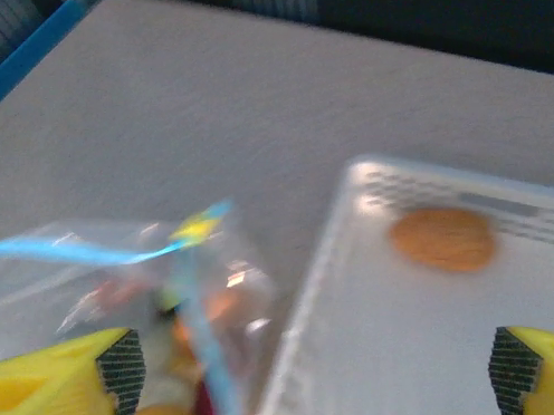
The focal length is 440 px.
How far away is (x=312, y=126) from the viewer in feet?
1.664

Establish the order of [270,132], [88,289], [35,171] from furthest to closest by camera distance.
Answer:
1. [35,171]
2. [270,132]
3. [88,289]

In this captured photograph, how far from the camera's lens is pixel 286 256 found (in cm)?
43.4

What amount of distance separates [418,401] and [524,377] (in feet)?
0.997

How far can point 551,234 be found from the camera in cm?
35.1

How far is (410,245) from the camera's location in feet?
1.226

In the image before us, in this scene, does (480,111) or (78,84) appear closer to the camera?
(480,111)

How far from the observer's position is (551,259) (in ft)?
1.227

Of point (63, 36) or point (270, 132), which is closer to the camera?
point (270, 132)

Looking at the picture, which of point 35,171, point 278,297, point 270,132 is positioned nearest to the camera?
point 278,297

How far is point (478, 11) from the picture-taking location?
47.3 cm

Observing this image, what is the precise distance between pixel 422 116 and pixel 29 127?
0.511 m

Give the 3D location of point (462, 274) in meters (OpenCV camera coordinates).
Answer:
(0.168, 0.061, 0.387)

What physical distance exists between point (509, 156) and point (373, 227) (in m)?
0.164

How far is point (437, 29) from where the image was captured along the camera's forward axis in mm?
518

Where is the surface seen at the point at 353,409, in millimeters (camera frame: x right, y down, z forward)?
(62, 164, 356)

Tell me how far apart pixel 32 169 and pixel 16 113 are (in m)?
0.117

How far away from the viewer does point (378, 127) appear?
0.487 metres

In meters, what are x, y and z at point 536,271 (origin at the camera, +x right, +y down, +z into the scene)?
(0.231, 0.057, 0.373)

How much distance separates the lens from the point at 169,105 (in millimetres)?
571

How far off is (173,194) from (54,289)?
153mm

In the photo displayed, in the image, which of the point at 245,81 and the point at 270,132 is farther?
the point at 245,81

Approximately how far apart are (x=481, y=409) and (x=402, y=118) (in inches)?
11.87
